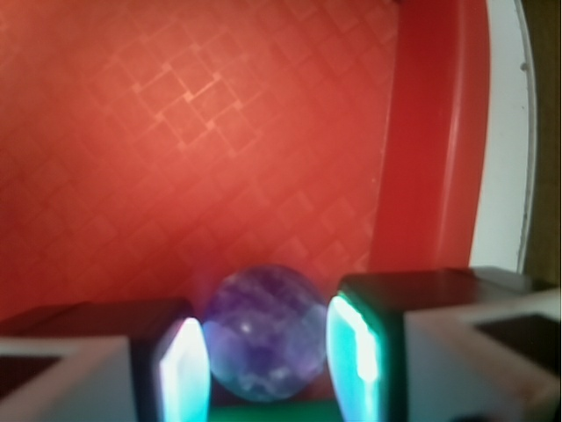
**is the camera less than 4 centimetres away from pixel <536, 196>
[a] No
[b] Yes**
a

**Pixel <538, 36>: less than 20 centimetres from camera?
[a] Yes
[b] No**
a

**Estimate how far from the lens pixel <521, 175> is.
[a] 7.0 centimetres
[b] 4.8 centimetres
[c] 10.2 centimetres
[d] 14.7 centimetres**
c

**Could you estimate how far pixel <555, 153> is from the camera?
[a] 15.1 centimetres
[b] 10.0 centimetres**
b

